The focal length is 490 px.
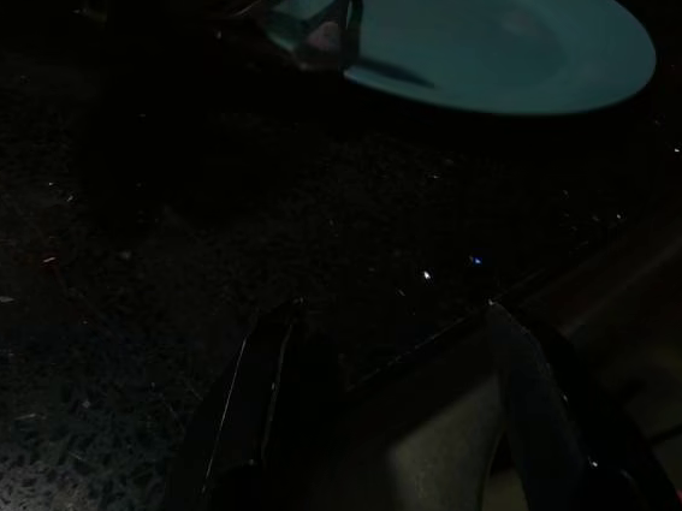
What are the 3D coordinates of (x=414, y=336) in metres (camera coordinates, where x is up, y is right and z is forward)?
(-0.023, 0.021, 0.135)

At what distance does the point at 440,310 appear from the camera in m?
0.14

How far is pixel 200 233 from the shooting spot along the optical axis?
5.60 inches

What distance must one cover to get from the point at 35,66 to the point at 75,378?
0.423 feet

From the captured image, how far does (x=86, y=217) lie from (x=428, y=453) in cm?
11.4

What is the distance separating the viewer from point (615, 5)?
263 millimetres

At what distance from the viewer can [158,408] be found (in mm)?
109

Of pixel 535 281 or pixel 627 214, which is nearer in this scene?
pixel 535 281

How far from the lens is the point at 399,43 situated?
0.23 metres

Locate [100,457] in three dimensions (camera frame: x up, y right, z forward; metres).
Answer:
(-0.042, -0.049, 0.101)

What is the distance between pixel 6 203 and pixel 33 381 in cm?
5.7

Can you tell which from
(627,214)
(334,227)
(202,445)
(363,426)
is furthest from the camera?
(627,214)

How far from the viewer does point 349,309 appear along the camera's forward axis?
0.14 metres

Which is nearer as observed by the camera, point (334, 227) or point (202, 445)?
point (202, 445)

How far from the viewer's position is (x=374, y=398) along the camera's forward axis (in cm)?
12.5

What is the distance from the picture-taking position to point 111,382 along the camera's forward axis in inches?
4.36

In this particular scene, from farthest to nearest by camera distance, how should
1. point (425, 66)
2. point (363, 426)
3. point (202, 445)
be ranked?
1. point (425, 66)
2. point (363, 426)
3. point (202, 445)

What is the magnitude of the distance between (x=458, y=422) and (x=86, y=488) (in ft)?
0.28

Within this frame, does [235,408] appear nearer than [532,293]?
Yes

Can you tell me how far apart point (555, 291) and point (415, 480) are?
0.08 metres

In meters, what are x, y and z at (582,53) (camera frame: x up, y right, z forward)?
(0.106, 0.126, 0.244)

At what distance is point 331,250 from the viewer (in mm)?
147

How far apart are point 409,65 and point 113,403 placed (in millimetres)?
181
